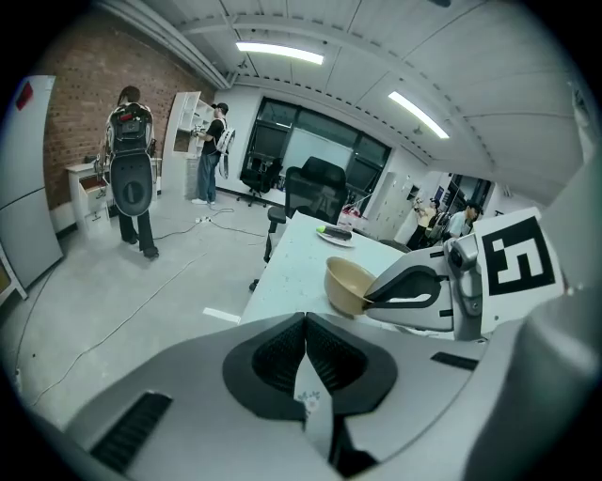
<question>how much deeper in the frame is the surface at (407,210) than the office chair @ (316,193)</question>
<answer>2.23 m</answer>
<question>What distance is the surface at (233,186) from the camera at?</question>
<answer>3.25 m</answer>
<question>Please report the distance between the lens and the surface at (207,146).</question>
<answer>1.84 m</answer>
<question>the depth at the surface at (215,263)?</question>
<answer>1.22 m</answer>
